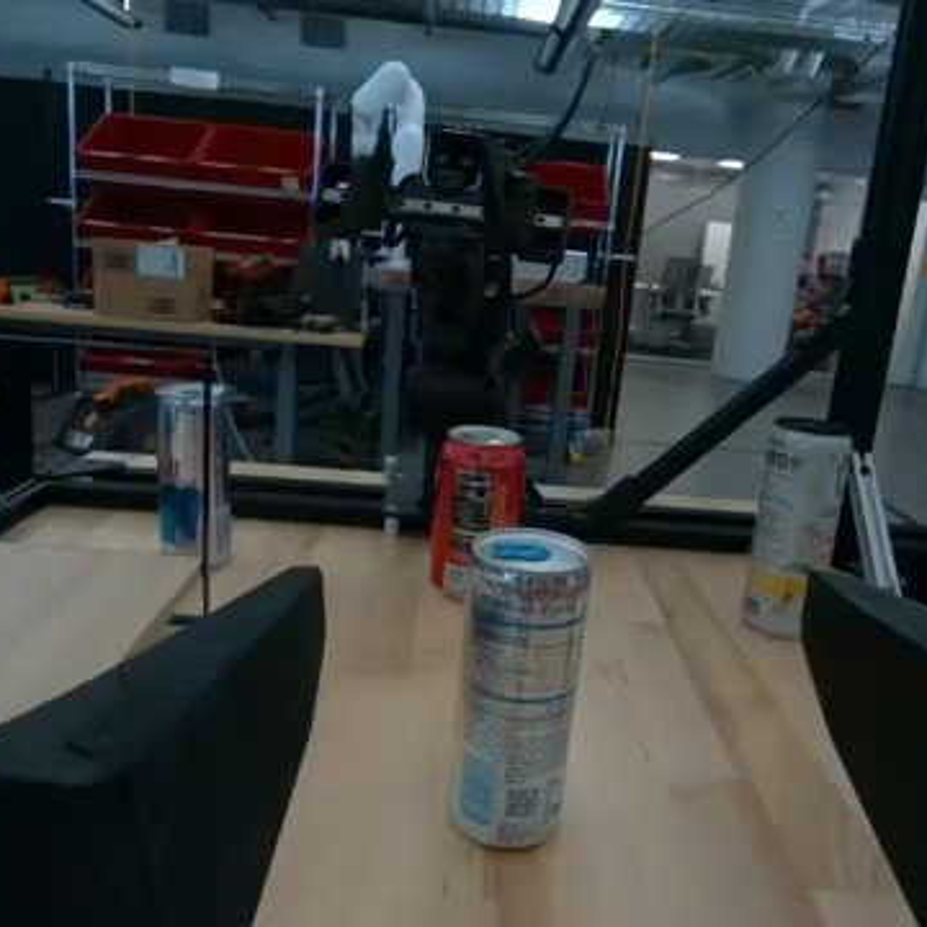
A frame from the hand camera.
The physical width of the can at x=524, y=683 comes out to 0.048 m.
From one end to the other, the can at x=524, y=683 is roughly 0.146 m.
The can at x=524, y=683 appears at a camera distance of 0.349 m.
